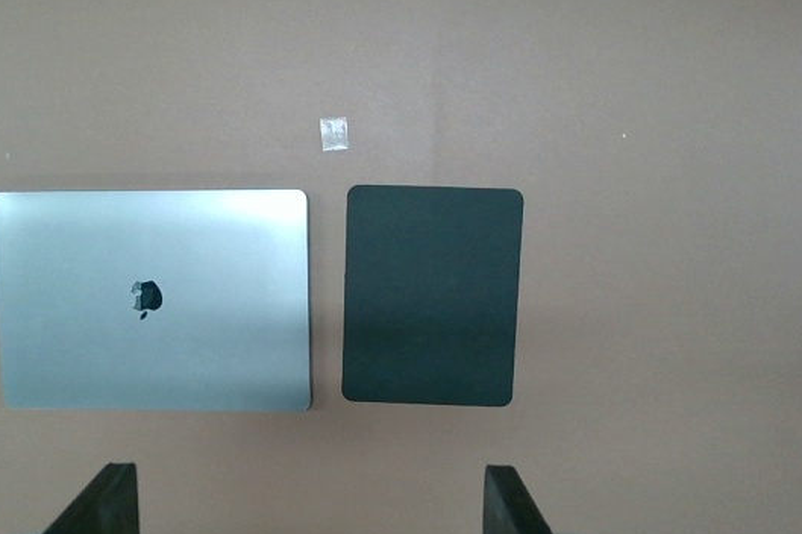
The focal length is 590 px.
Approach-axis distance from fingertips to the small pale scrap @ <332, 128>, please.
Approx. 39.5 cm.

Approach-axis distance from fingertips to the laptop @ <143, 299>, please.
Approx. 39.8 cm.

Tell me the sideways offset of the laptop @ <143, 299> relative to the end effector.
Left 18.8 cm.

